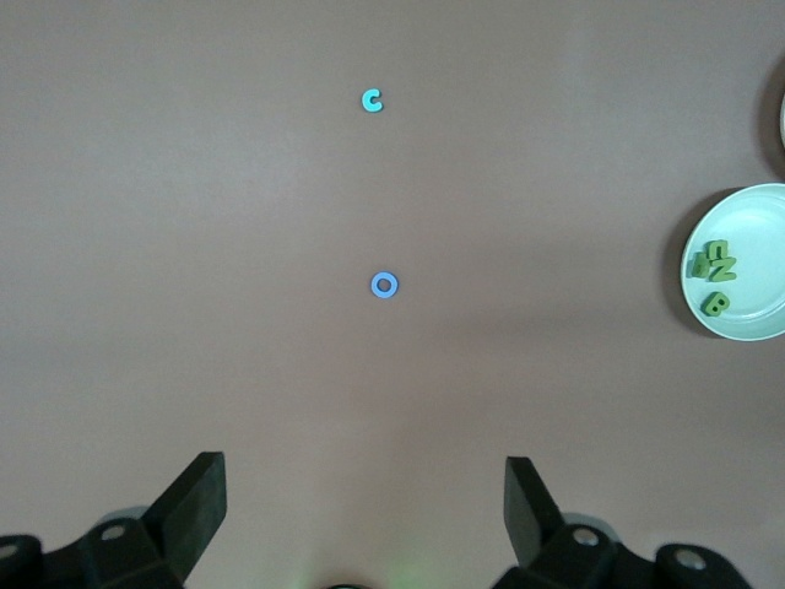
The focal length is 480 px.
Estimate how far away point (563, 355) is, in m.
0.630
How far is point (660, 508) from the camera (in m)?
0.680
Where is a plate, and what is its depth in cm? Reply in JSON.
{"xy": [748, 220], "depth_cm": 59.5}
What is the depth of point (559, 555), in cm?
10.0
